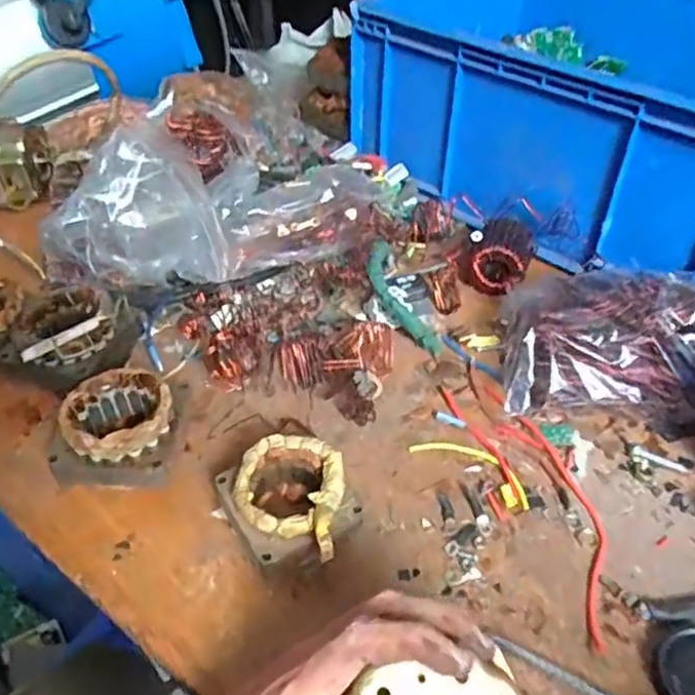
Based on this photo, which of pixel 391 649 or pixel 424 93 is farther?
pixel 424 93

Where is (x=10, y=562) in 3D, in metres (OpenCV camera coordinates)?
(-0.515, 0.328, 1.021)

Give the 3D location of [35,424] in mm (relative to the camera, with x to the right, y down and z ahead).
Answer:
(-238, 59, 508)

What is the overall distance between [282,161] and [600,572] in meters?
0.578

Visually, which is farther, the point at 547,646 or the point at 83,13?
the point at 83,13

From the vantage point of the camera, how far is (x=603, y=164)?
574 millimetres

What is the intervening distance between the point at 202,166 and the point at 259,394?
29.0cm

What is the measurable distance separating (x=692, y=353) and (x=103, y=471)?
44.0 centimetres

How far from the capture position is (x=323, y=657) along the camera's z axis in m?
0.275

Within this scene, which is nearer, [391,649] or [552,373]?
[391,649]

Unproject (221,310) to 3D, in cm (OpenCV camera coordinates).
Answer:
(-10.4, -3.0, 54.6)

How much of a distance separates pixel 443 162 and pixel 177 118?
11.17 inches

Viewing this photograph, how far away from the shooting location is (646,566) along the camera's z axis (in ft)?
1.366

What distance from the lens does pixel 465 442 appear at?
49.3 cm

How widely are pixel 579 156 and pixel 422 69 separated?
0.643ft

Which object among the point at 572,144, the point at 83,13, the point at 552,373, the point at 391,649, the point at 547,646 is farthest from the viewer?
the point at 83,13

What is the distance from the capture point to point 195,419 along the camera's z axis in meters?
0.515

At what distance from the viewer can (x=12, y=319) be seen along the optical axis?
530 millimetres

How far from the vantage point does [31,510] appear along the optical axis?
0.459 meters

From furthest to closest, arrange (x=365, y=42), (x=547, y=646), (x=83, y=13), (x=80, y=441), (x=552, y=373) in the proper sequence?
(x=83, y=13) > (x=365, y=42) > (x=552, y=373) > (x=80, y=441) > (x=547, y=646)

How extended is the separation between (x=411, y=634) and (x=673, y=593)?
223mm

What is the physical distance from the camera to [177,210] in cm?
58.7

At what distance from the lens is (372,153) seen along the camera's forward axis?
728mm
